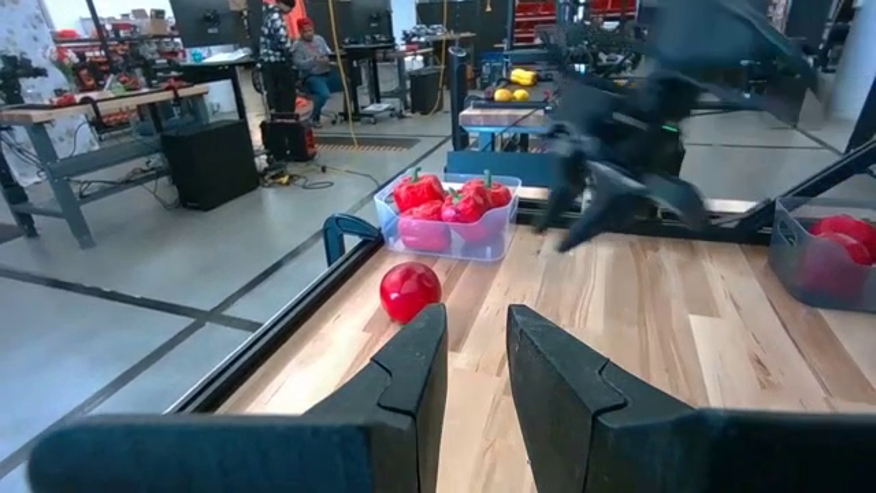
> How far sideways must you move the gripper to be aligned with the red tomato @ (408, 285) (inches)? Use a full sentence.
For the fingers to line up with the red tomato @ (408, 285), the hand should shift 1.8 in to the left.
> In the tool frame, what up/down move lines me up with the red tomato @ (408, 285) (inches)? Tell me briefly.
It's 5.5 in down in the gripper's frame.
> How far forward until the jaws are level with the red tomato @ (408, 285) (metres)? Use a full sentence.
Projected onto the approach axis, the distance from the fingertips to the red tomato @ (408, 285) comes to 0.335 m.
